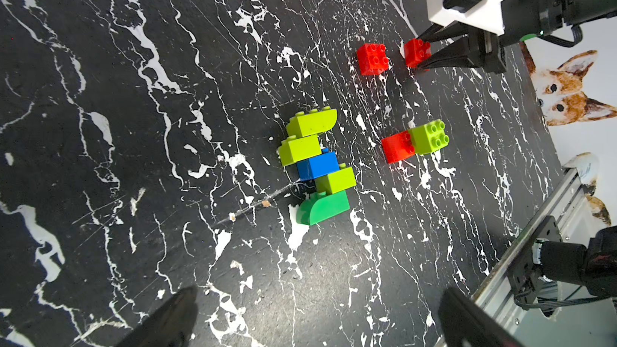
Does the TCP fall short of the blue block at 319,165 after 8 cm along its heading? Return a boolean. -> true
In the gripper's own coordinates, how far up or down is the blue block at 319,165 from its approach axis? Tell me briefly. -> The gripper should go 26 mm down.
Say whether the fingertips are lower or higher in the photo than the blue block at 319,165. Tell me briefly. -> In the photo, the fingertips appear lower than the blue block at 319,165.
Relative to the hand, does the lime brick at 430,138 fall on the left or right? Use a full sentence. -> The lime brick at 430,138 is positioned to the gripper's right.
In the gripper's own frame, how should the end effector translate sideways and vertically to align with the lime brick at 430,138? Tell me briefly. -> Shift 125 mm right and 21 mm down.
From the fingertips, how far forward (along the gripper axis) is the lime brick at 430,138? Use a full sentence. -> Ignoring sideways offset, the lime brick at 430,138 is ahead of the fingertips along the approach axis by 203 mm.
